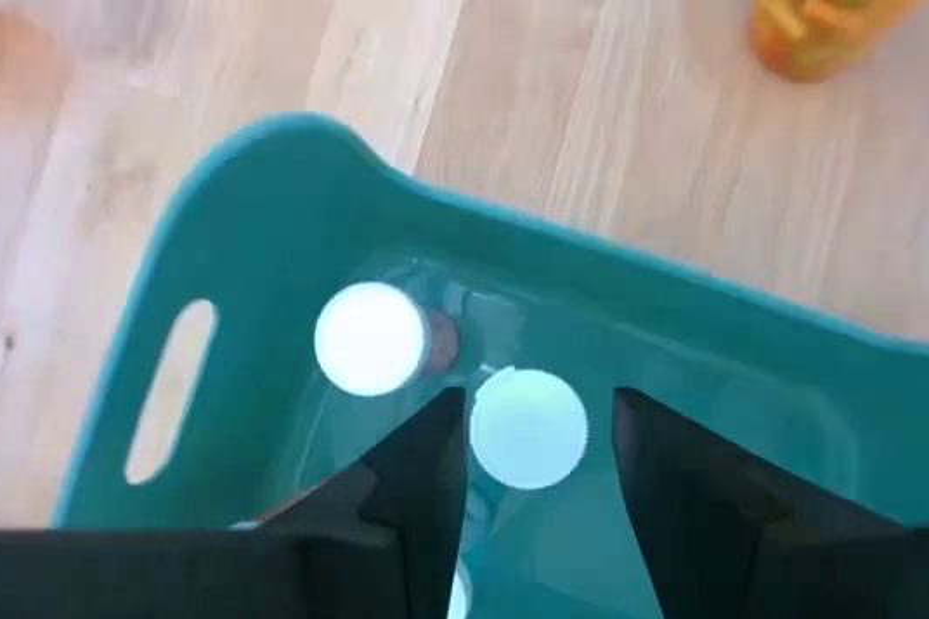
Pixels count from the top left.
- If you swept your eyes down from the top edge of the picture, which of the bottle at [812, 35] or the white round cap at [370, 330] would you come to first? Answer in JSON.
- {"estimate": "the bottle"}
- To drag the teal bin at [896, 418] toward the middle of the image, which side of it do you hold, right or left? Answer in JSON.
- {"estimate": "left"}
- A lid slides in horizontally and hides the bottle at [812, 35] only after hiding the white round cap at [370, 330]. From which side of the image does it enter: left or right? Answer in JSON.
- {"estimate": "left"}
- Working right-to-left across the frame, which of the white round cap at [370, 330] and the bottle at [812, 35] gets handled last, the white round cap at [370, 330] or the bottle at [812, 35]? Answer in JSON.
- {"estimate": "the white round cap"}
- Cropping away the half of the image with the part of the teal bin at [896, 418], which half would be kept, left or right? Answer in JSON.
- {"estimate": "left"}
